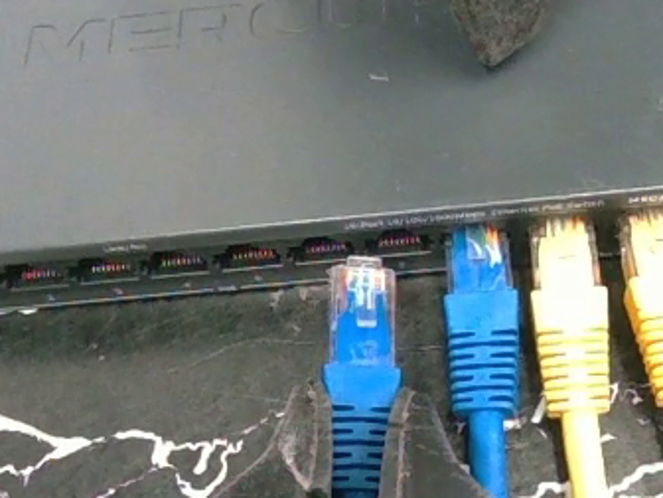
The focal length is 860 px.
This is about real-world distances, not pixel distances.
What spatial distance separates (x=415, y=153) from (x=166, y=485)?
0.077 m

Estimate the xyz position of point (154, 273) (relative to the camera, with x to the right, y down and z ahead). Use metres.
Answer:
(-0.035, 0.005, 0.174)

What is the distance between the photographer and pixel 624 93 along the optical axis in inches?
6.07

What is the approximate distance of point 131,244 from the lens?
0.523 feet

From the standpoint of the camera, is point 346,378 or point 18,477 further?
point 18,477

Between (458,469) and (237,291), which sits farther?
(237,291)

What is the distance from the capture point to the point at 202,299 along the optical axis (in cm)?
17.9

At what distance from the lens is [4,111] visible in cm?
17.8

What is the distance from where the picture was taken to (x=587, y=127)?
152 mm

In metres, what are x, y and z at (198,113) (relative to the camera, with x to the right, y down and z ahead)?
(-0.025, -0.026, 0.170)

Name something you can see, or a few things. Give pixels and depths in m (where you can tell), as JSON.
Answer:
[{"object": "switch", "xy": [227, 64], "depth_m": 0.174}, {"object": "blue plug", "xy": [362, 311], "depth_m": 0.149}, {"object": "blue cable", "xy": [482, 331]}]

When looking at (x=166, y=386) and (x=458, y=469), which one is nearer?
(x=458, y=469)

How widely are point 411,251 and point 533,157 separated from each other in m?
0.030

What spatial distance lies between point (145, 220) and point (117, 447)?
44 mm

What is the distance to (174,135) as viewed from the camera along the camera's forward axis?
0.168 metres

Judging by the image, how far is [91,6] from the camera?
0.189 meters

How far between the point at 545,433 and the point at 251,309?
0.209ft

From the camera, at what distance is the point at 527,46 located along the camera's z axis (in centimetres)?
16.3
